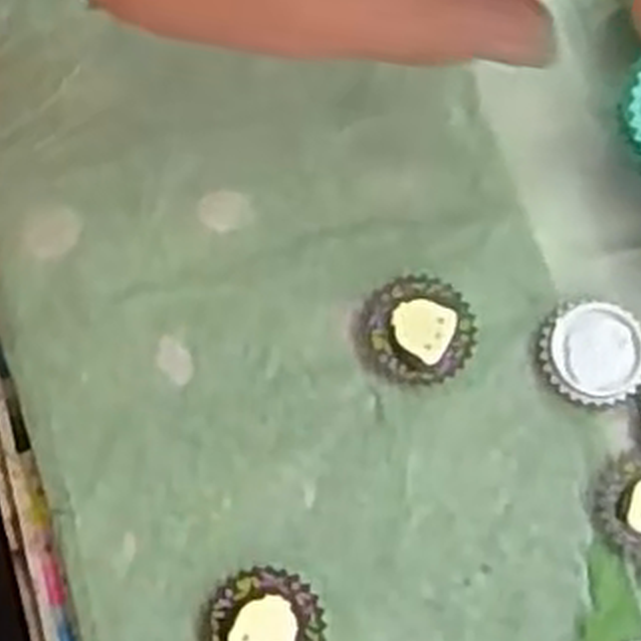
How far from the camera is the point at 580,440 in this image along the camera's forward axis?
0.329 metres

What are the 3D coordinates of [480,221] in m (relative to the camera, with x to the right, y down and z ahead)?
(0.042, -0.026, 0.344)

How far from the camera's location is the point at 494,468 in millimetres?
326

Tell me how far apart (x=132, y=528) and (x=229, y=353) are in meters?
0.051

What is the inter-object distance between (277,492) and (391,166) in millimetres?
93

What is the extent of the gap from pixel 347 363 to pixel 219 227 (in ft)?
0.161

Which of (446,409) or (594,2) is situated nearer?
(446,409)

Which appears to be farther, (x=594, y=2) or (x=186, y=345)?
(x=594, y=2)

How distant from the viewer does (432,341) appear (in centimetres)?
32.7

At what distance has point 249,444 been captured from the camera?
1.063 ft

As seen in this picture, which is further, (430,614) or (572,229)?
(572,229)

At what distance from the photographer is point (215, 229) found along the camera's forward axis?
33.9 cm

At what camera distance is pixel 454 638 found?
1.026 feet

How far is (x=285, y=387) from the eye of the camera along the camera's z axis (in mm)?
329

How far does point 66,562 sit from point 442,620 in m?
0.094

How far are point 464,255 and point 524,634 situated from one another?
0.324 feet

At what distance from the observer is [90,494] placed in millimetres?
316

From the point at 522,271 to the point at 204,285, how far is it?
8.4cm

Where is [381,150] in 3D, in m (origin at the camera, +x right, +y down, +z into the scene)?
(0.016, -0.045, 0.347)

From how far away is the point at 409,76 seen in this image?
0.352 meters

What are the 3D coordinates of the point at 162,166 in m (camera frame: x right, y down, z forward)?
(-0.042, -0.040, 0.341)
